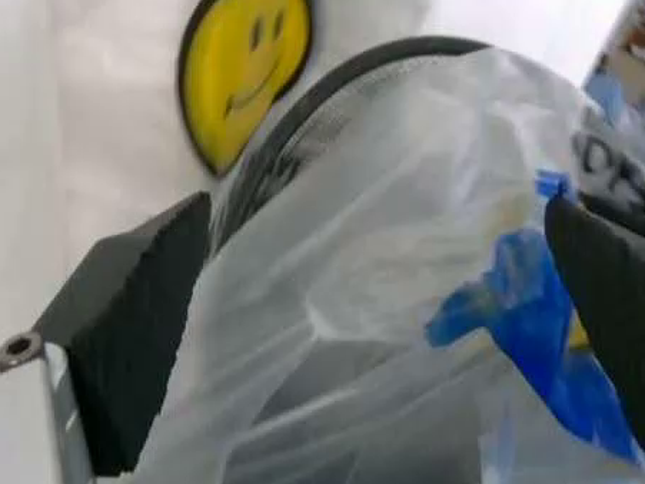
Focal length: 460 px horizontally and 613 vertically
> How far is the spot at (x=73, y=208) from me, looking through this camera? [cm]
31.0
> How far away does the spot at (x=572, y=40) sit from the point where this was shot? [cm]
56.3
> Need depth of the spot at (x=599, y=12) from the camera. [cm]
55.5
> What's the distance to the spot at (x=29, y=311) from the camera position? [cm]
39.9
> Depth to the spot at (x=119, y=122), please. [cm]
28.4
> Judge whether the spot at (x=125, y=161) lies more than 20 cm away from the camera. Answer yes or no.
Yes.
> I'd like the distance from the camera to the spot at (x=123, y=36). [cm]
26.9
